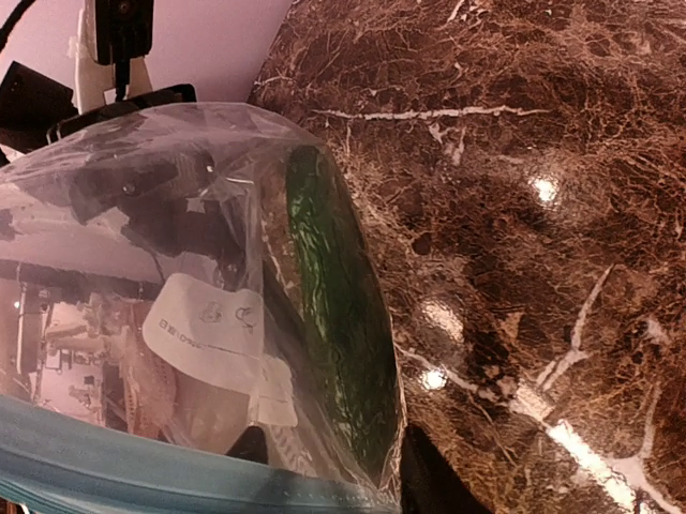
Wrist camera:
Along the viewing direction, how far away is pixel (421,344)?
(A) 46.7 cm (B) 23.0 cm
B
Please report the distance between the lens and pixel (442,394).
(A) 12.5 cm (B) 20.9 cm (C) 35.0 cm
B
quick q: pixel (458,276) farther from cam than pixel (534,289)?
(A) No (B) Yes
B
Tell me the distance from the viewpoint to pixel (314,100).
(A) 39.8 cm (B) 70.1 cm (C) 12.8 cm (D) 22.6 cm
A
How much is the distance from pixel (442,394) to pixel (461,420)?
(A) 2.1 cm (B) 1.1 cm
A
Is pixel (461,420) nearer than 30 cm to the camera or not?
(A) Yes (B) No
A
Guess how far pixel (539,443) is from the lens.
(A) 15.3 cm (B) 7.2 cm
A
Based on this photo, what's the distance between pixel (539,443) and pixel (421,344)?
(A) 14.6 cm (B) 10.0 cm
B
